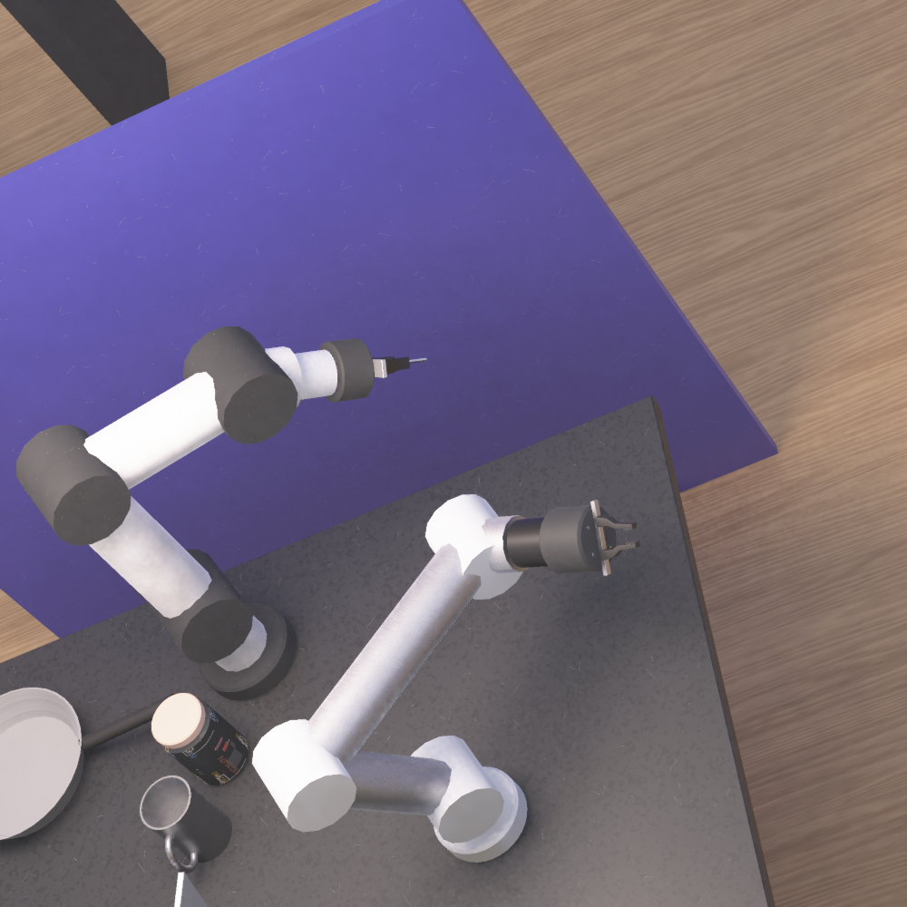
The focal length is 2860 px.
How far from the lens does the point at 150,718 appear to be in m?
3.983

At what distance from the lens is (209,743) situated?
386.8 cm

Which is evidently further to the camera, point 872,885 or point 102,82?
point 102,82

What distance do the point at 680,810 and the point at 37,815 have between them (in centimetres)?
99.2

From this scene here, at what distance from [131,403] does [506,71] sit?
32.82 inches

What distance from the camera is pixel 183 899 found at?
362.3cm

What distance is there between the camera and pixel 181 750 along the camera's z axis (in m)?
3.857

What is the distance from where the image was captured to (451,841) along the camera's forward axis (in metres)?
3.623

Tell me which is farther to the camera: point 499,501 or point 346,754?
point 499,501

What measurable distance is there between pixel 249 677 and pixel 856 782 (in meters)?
0.937

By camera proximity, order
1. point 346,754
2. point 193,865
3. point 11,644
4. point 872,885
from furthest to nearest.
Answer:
point 11,644, point 872,885, point 193,865, point 346,754

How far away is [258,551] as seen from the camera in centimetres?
462.8

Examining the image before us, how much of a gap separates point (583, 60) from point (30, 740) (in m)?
1.814

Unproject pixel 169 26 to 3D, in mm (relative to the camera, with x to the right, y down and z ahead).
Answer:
(-581, -871, 5848)

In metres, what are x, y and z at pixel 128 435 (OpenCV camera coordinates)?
(-0.416, -0.023, 3.662)

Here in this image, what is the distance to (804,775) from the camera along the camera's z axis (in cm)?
428.7

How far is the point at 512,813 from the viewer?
12.009 ft

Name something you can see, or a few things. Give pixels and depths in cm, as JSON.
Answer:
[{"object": "jar", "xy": [199, 738], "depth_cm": 385.3}]
